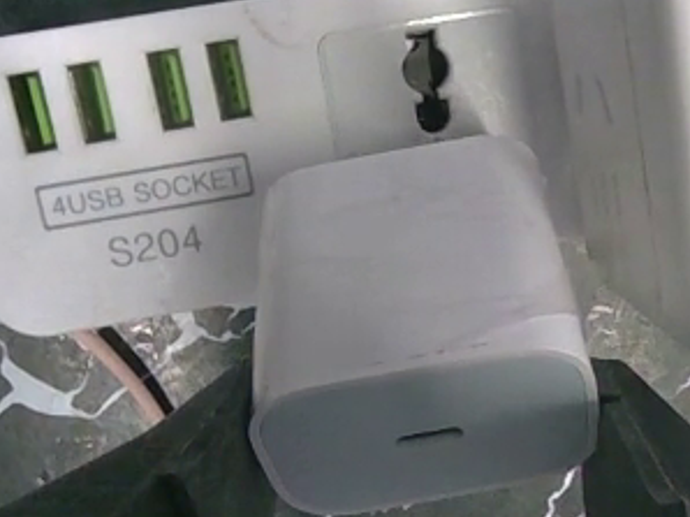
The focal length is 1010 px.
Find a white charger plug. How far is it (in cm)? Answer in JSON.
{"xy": [422, 362], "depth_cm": 11.6}
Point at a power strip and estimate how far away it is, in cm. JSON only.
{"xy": [123, 126], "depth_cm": 16.0}
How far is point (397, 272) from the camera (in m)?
0.13
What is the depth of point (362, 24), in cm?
16.2
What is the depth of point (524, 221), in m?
0.13
